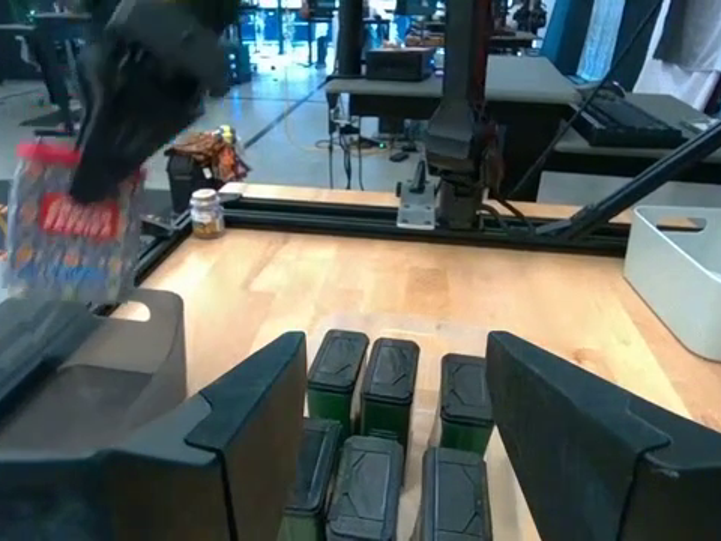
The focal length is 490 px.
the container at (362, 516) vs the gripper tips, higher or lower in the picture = lower
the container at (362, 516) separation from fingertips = 5 in
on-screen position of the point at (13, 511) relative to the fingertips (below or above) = below
